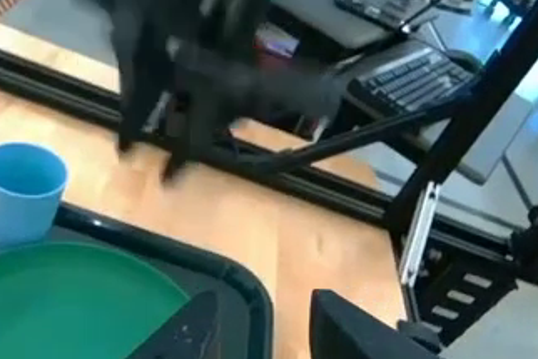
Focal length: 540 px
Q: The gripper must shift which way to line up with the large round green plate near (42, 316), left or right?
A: left
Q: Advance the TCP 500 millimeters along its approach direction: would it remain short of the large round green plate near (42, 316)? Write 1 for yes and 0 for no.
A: 0
